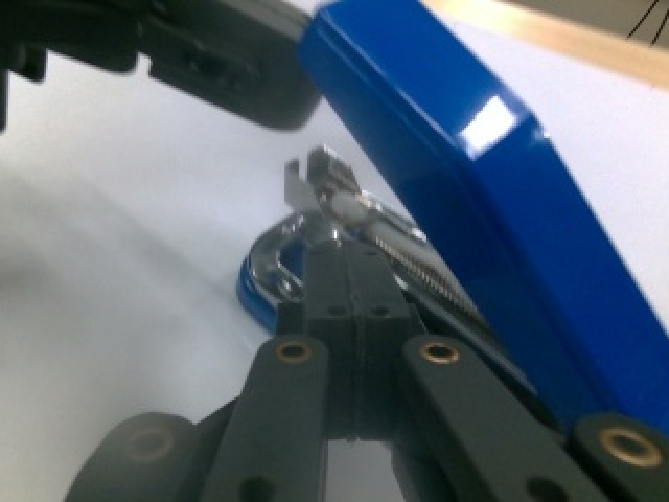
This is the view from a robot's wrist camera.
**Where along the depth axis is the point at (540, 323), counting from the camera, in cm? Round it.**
approximately 8 cm

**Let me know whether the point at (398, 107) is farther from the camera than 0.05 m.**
yes

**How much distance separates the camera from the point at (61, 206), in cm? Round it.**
approximately 17 cm

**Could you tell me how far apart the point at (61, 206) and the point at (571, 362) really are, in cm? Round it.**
approximately 18 cm

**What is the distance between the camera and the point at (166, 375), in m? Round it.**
approximately 0.13 m

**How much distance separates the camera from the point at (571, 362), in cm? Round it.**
approximately 8 cm

